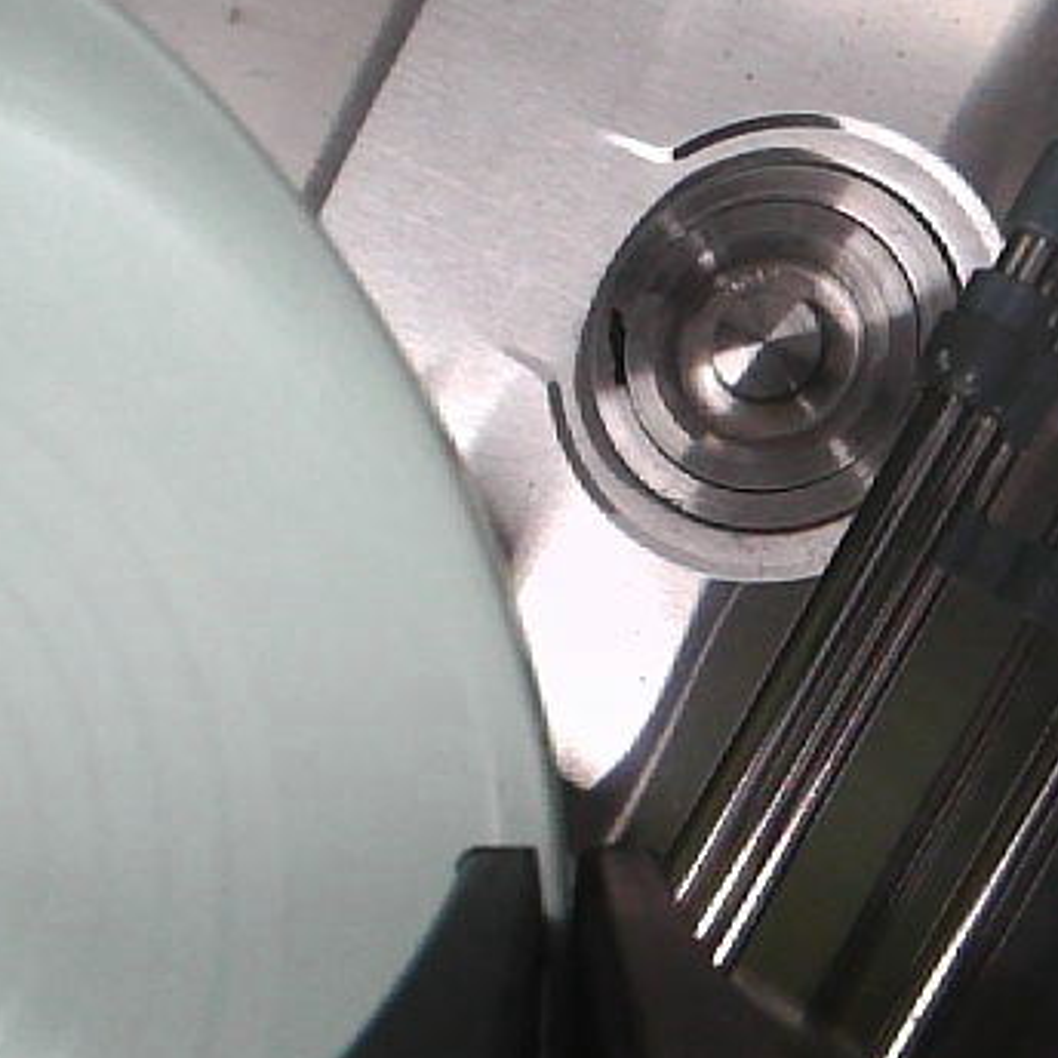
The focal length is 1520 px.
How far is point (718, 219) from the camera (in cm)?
44.3
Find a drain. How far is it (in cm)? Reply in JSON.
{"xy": [761, 318], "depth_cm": 43.5}
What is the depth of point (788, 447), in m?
0.427
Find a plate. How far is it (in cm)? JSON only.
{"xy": [56, 696], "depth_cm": 13.9}
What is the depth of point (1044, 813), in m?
0.370
